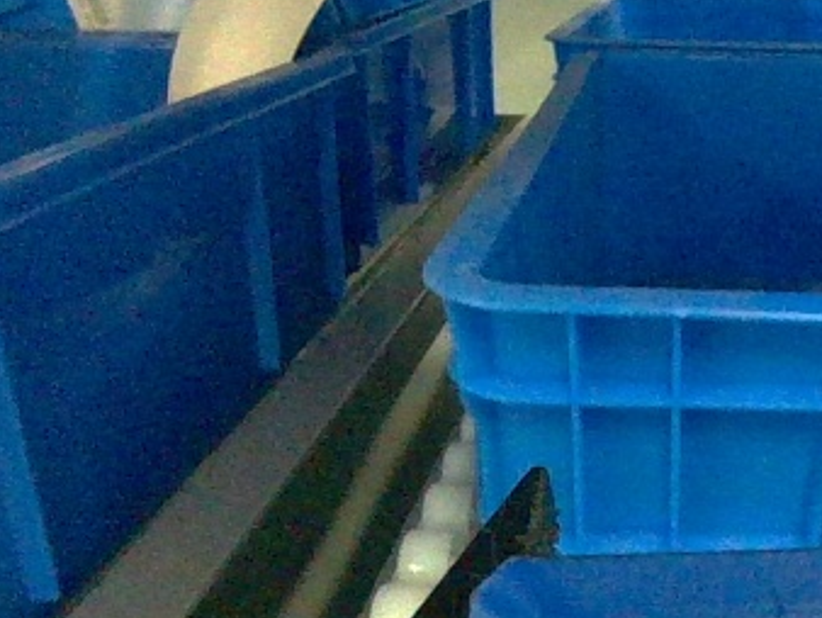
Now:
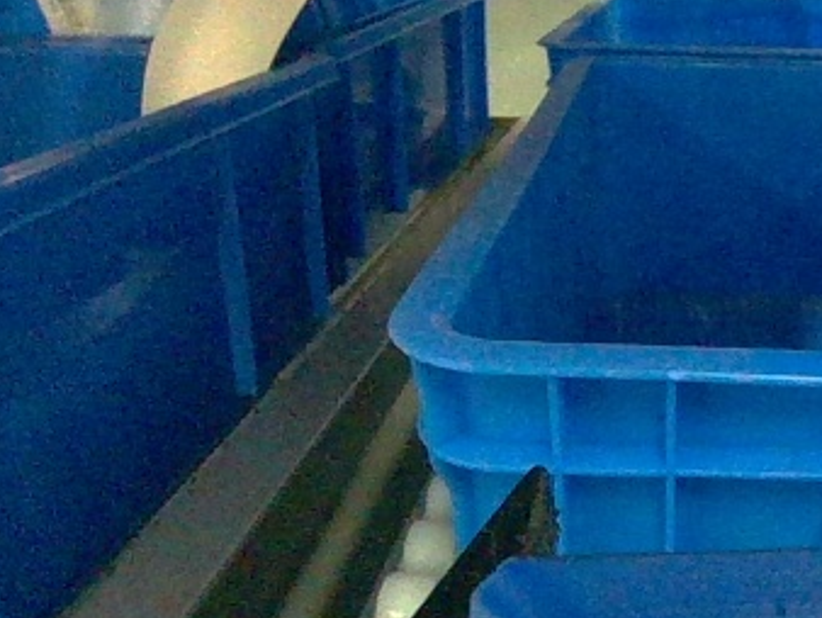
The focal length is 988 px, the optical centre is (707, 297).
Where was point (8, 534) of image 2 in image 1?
[60, 484]
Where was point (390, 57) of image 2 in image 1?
[402, 52]
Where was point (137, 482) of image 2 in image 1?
[171, 446]
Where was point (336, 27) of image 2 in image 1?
[352, 23]
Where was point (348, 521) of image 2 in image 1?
[369, 485]
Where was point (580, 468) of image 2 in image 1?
[594, 400]
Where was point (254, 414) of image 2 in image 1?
[279, 386]
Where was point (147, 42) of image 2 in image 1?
[172, 36]
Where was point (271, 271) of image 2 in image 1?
[292, 253]
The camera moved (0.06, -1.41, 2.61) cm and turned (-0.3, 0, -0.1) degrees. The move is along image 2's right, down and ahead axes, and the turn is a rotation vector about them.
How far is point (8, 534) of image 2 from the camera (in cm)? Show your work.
In image 1: (60, 484)
Lens distortion: small
Without the rotation = (60, 484) rotated by (0.3, 0, 0.1) degrees = (60, 478)
Parallax in y = 478 - 534 = -56 px
Pixels from centre = 478 - 297 = 181 px
Depth = (focal length × move down - pixels from centre × move ahead) / parallax = (988 × (-1.41) - 181 × 2.61) / (-56) = (-1393.08 - 472.41) / (-56) = -1865.49 / (-56) = 33.3 cm
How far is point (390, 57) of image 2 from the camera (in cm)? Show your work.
In image 1: (402, 52)
Lens distortion: small
Without the rotation = (402, 52) rotated by (0.3, 0, 0.1) degrees = (402, 46)
Parallax in x = 402 - 390 = 12 px
Pixels from centre = 402 - 707 = -305 px
Depth = (focal length × move right - pixels from centre × move ahead) / parallax = (988 × 0.06 - (-305) × 2.61) / 12 = (59.28 - (-796.05)) / 12 = 855.33 / 12 = 71.3 cm
